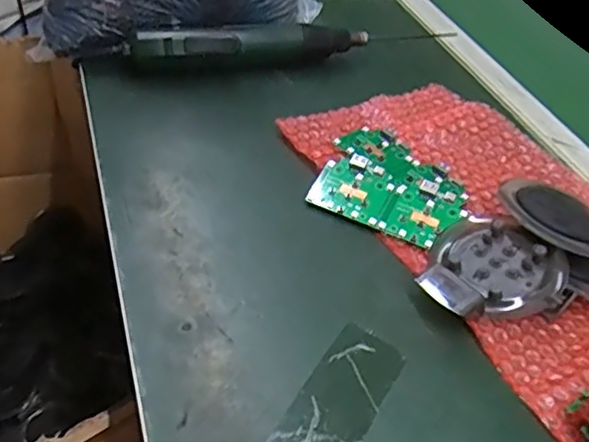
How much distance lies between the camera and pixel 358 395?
0.355 m

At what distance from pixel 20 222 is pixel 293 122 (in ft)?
2.043

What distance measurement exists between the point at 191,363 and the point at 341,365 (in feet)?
0.297

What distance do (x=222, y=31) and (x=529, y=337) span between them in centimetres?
38.6

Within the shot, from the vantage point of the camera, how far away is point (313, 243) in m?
0.447

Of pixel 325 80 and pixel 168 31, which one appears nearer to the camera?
pixel 168 31

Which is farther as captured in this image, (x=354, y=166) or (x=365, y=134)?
(x=365, y=134)

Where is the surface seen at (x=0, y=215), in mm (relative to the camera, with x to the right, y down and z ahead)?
(-465, -9, 956)

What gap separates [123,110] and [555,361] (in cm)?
39.8

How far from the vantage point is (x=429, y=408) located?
358mm

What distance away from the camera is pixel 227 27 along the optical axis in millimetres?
582

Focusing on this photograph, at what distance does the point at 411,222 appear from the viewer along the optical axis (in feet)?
1.490

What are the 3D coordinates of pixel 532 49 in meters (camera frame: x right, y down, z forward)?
(0.510, -0.368, 1.297)

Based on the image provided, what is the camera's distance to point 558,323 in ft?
1.332

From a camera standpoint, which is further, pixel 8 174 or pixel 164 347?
pixel 8 174

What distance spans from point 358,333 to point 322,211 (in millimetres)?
113

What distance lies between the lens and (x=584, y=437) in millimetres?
336

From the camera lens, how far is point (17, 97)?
0.860 metres

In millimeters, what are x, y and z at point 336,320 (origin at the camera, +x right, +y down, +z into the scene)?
(27, 65, 395)

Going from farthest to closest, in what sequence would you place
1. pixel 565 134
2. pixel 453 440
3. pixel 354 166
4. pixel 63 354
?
pixel 63 354, pixel 565 134, pixel 354 166, pixel 453 440

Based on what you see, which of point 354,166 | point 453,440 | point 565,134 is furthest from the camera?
point 565,134

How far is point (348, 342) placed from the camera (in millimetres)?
382

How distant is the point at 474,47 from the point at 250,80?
28.0cm
